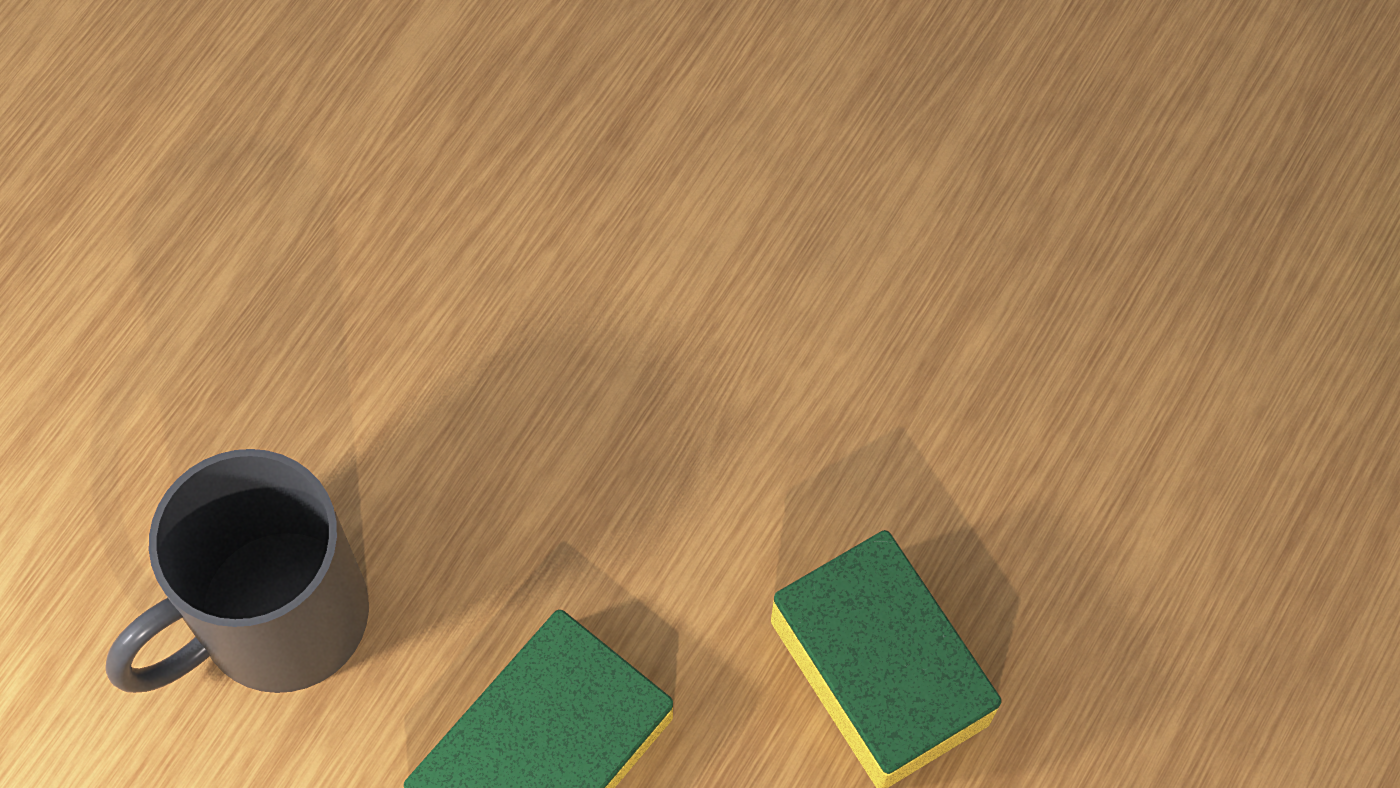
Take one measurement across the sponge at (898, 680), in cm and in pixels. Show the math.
Physical span ≈ 9.1 cm
Edge pixels: (824, 564), (944, 752)
Apparent span = √((944 - 824)² + (752 - 564)²) = 223 px
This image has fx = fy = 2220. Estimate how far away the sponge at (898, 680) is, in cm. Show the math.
Distance from the camera = focal length × physical span / apparent span = 2220 × 9.1 / 223 = 90.6 cm
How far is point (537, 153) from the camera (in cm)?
103.2
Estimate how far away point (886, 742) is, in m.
0.889
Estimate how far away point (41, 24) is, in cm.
105.5
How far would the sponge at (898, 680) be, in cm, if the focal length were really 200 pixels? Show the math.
Distance from the camera = focal length × physical span / apparent span = 200 × 9.1 / 223 = 8.2 cm
